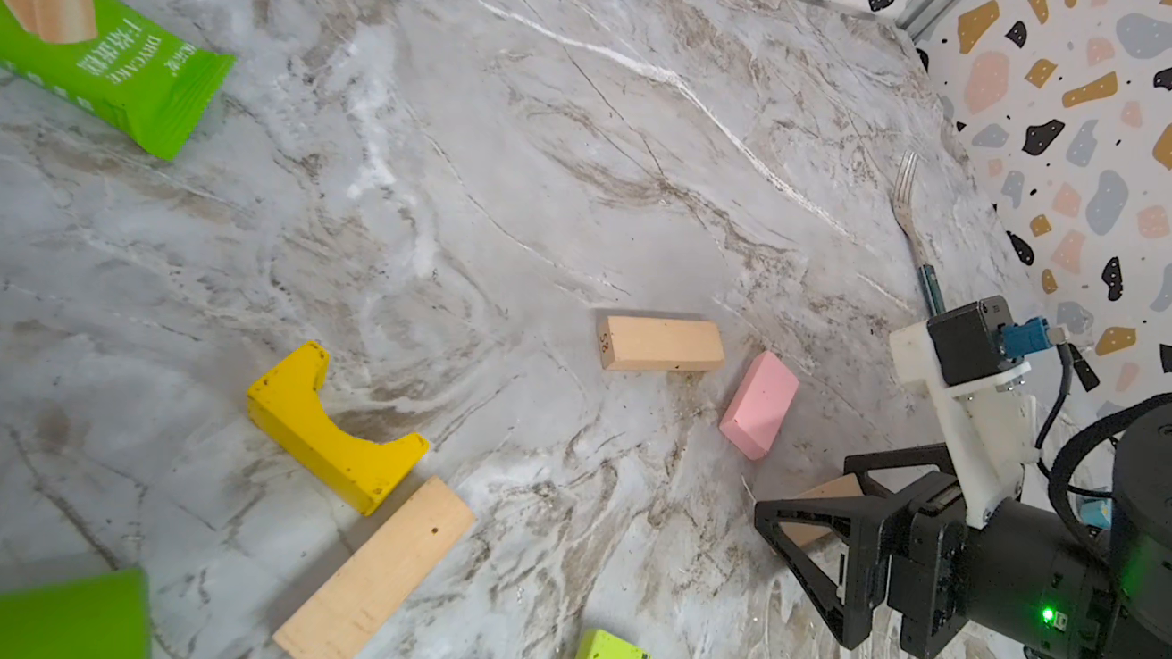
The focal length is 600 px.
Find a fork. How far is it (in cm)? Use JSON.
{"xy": [907, 165], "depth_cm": 59.4}
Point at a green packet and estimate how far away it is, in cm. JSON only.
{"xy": [20, 12], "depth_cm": 22.8}
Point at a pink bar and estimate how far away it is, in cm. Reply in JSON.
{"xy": [752, 422], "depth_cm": 35.1}
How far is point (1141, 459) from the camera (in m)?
0.19
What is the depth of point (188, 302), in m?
0.24
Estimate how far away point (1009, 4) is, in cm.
68.7
